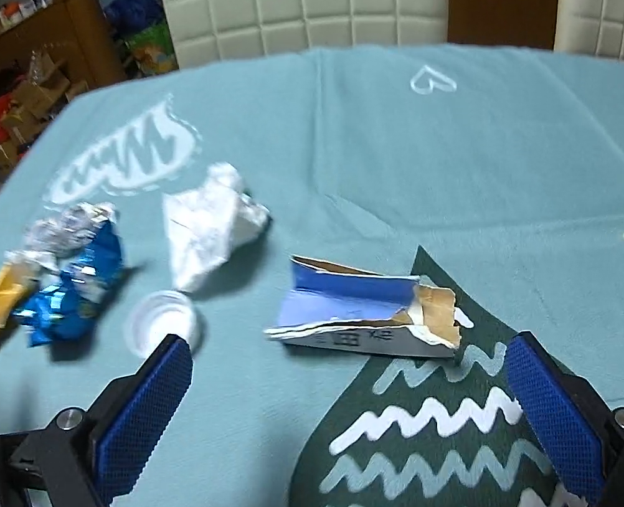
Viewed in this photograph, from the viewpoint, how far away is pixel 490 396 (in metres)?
0.149

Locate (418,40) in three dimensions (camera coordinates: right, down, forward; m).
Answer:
(0.139, -0.288, 0.446)

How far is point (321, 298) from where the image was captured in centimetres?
18.8

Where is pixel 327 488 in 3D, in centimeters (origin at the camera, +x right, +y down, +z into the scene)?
(0.4, 9.8, 13.8)

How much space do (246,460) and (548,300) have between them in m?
0.166

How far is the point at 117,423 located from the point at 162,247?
17.8 centimetres

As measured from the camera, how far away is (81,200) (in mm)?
287

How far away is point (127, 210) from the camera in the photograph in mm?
265

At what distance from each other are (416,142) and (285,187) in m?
0.099

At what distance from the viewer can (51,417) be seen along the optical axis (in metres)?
0.170

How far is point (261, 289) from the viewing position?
0.671 ft

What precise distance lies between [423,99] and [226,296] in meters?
0.227

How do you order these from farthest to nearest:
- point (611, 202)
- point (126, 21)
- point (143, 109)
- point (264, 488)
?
point (126, 21)
point (143, 109)
point (611, 202)
point (264, 488)

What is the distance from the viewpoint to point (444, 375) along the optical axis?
160mm

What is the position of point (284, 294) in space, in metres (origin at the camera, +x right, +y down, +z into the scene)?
(-0.014, 0.021, 0.200)

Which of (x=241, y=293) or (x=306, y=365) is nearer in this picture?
(x=306, y=365)

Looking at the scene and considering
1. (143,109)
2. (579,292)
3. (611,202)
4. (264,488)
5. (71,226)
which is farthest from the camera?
(143,109)

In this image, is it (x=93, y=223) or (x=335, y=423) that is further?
(x=93, y=223)

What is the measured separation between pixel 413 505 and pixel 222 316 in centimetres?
13.1

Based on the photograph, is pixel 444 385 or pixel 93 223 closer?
pixel 444 385

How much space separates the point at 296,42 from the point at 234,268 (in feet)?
1.308

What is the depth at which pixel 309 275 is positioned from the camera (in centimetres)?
18.3

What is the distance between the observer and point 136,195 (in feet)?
0.904
